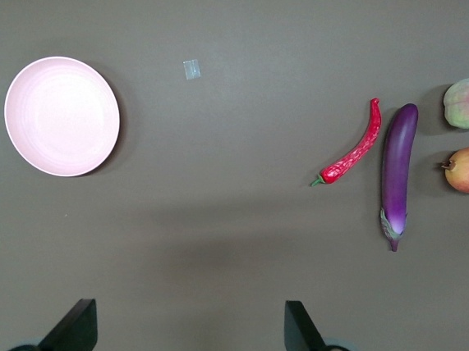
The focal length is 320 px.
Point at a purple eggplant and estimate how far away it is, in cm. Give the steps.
Location: (398, 171)
Opposite edges: (388, 239), (403, 106)
Size in pixels = √((403 − 388)² + (239 − 106)²) = 134 px
Actual size ≈ 22.5 cm
Depth = focal length × actual size / size in pixels = 320 × 22.5 / 134 = 53.7 cm
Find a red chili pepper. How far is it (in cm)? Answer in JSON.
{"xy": [356, 154], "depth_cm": 52.3}
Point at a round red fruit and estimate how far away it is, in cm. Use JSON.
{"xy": [459, 170], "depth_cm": 49.9}
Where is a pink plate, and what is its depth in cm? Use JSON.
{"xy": [62, 116], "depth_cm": 55.2}
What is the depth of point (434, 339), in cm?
59.5
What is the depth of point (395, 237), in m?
0.538
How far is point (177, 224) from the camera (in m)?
0.581
